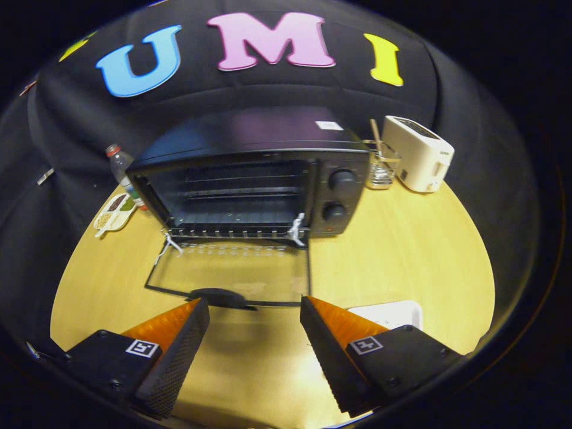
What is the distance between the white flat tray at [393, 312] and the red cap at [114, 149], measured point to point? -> 24 in
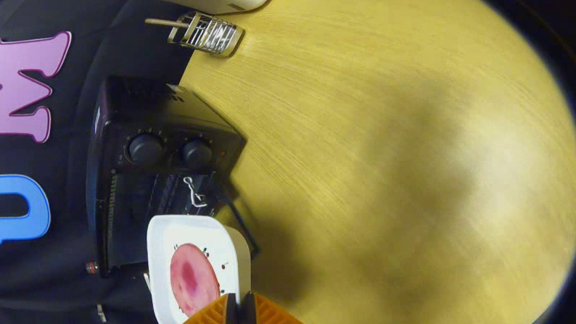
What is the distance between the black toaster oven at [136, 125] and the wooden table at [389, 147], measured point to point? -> 9 in
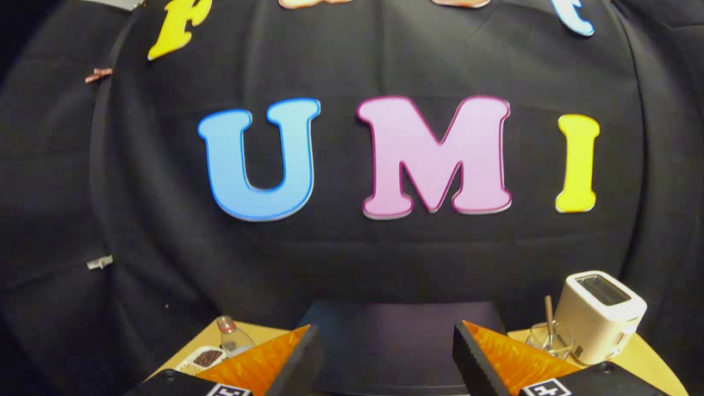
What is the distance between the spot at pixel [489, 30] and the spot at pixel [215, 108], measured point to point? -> 30 in
